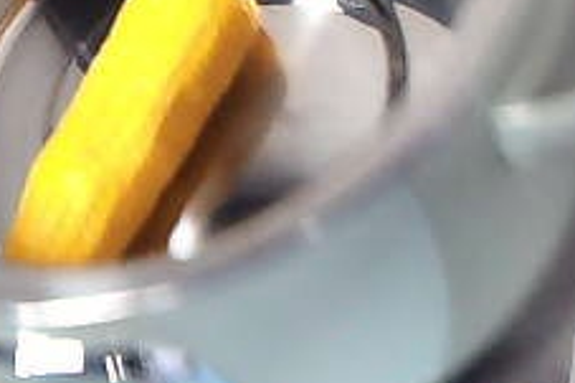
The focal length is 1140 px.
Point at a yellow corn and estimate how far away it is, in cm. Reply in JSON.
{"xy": [130, 102], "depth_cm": 35.8}
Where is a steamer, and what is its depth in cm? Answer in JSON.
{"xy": [371, 305], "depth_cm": 29.2}
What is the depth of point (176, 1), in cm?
36.6
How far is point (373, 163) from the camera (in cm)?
26.3
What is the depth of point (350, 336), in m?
0.298
